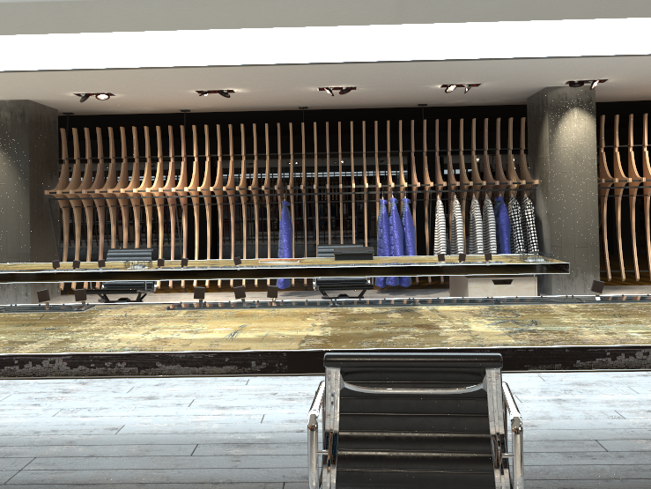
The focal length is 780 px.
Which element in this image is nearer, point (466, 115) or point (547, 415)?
point (547, 415)

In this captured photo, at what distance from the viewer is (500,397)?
214cm

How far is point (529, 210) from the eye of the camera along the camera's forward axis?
35.1 feet

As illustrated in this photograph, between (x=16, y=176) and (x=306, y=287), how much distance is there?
4384 millimetres

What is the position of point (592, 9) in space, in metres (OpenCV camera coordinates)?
(1.88, -1.66, 5.43)

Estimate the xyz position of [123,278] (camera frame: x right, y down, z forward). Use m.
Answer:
(-1.72, 0.29, 6.68)

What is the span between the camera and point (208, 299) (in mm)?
10815

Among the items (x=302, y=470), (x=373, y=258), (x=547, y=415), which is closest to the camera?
(x=302, y=470)

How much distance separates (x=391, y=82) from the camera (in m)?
9.65

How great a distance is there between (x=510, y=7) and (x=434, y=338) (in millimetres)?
3295

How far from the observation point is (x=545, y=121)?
34.2 feet

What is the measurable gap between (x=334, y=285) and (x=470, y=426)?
17.4ft

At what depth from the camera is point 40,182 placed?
10897mm

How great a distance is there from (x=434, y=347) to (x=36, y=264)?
18.2 ft

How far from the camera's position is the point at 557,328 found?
10.5 feet

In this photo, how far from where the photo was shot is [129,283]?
314 inches

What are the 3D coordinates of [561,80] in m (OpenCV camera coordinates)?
(2.98, -2.07, 9.80)

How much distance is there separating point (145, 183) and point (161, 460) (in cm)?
810

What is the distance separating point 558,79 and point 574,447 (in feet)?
21.8

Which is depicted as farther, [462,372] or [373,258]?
[373,258]

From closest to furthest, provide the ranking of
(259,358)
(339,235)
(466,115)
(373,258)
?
(259,358) < (373,258) < (466,115) < (339,235)

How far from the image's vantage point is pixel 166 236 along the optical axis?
18675mm

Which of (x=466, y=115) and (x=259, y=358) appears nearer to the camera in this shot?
(x=259, y=358)
